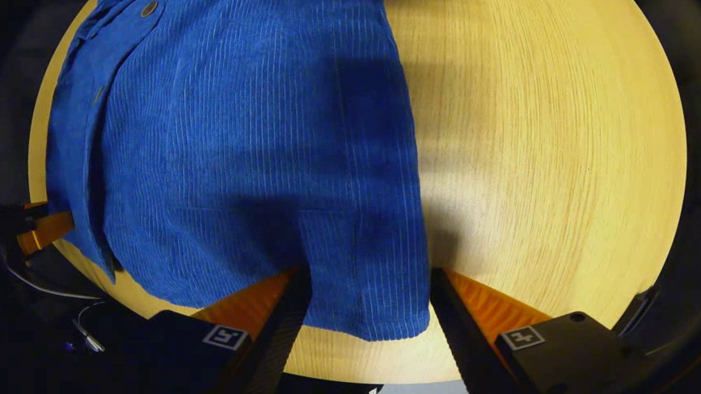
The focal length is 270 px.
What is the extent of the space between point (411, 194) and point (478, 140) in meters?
0.051

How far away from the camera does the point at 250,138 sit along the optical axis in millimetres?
129

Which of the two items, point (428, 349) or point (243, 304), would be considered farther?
point (428, 349)

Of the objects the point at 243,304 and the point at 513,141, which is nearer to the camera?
the point at 243,304

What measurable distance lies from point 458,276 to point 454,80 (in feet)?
0.399

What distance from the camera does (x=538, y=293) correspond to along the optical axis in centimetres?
13.1

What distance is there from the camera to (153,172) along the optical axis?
0.459 ft

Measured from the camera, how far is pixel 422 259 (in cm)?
12.1

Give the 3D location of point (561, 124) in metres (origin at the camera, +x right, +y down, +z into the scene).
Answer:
(0.132, -0.047, 0.114)

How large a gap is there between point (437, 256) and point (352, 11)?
165 mm

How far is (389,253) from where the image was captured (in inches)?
4.84

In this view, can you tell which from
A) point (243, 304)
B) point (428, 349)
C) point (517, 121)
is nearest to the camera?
point (243, 304)

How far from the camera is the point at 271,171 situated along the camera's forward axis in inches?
5.14

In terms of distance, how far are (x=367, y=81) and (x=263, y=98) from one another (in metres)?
0.057

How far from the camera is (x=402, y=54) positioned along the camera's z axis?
0.395ft

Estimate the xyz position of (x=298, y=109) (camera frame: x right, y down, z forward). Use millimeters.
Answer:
(-27, -51, 124)

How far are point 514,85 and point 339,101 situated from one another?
0.104m

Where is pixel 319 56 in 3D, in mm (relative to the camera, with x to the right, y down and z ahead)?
(-17, -83, 116)

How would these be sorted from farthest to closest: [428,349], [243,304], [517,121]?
[428,349] > [517,121] > [243,304]

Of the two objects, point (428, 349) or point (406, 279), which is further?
point (428, 349)

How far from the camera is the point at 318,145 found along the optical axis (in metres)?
0.125

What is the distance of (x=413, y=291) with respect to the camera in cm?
12.1

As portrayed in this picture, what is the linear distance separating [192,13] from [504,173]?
0.816ft
